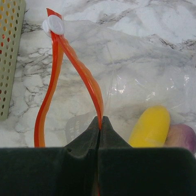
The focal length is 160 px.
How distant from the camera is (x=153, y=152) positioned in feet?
0.105

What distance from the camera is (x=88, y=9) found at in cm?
35.2

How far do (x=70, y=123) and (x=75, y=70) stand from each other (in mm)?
115

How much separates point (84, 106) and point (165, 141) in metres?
0.174

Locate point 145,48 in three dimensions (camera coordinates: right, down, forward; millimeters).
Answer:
(101, -105, 334)

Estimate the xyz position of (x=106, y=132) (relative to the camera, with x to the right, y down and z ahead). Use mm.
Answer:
(5, 22, 101)

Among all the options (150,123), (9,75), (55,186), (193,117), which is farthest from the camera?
(9,75)

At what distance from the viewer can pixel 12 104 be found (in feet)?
1.184

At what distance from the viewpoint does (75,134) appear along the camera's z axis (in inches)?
13.49

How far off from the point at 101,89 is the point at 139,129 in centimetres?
12.2

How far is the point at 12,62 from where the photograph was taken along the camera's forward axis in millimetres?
350

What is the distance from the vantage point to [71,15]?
35.6cm

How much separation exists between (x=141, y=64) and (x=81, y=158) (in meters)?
0.318

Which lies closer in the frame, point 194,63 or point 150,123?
point 150,123

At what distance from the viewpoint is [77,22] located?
0.353 m

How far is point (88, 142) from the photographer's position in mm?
85

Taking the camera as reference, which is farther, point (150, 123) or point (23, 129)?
point (23, 129)
